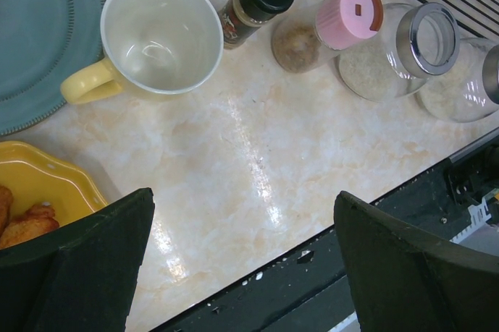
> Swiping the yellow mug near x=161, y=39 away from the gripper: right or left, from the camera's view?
left
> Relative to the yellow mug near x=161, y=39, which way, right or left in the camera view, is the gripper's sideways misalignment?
right
